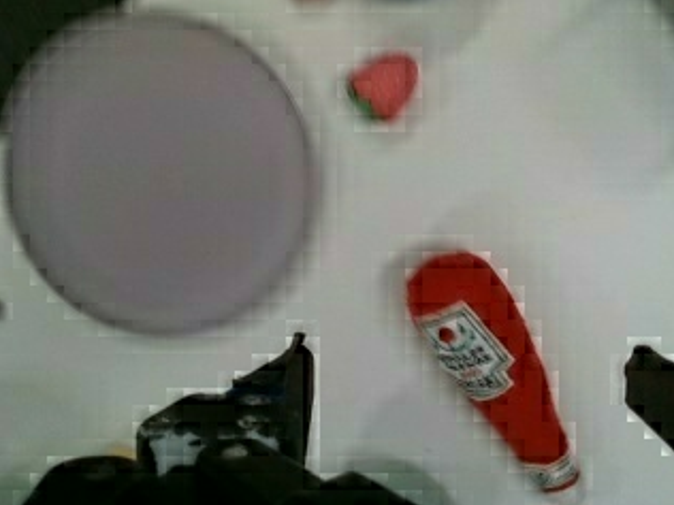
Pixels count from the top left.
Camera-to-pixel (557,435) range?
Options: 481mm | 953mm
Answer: 481mm
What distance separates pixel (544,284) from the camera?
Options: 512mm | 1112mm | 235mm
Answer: 512mm
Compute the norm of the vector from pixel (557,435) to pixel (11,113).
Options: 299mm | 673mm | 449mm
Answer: 449mm
